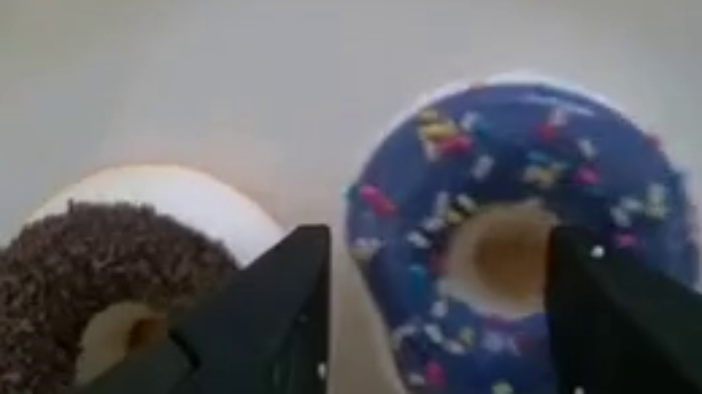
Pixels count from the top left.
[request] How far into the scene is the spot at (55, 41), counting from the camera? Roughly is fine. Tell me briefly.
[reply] The spot at (55, 41) appears at a camera distance of 14 cm.
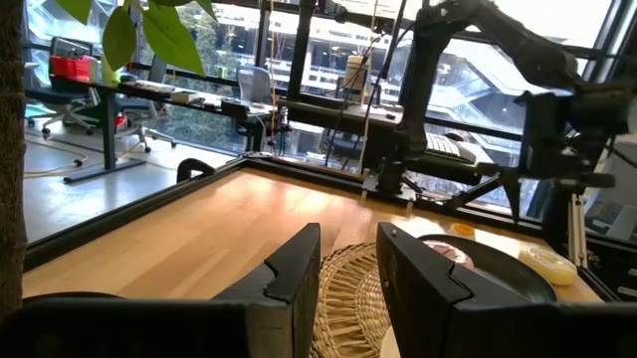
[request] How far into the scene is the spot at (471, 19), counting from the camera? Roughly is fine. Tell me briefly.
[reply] The spot at (471, 19) appears at a camera distance of 59 cm.
